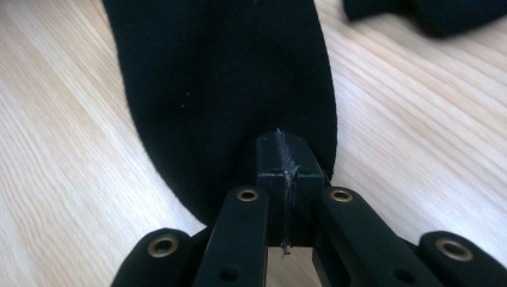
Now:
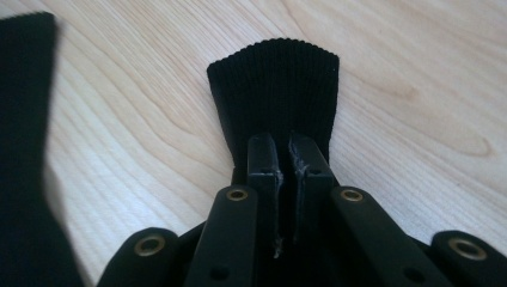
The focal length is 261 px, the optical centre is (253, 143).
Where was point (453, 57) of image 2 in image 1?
out of view
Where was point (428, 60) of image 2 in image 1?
out of view
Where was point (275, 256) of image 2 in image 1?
moved
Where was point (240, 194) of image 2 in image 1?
on the gripper
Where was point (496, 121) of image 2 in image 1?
out of view
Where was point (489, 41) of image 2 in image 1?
out of view
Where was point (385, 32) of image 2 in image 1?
out of view
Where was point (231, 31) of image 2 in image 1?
out of view
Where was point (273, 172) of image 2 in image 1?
on the gripper
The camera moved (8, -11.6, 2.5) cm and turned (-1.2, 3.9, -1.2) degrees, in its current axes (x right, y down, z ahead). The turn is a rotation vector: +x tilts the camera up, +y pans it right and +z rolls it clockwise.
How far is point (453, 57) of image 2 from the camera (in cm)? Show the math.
Same point in image 1: out of view, so can't triangulate
Depth ≈ 14.0 cm
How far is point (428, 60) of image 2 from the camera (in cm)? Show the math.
Same point in image 1: out of view, so can't triangulate
Depth ≈ 14.0 cm
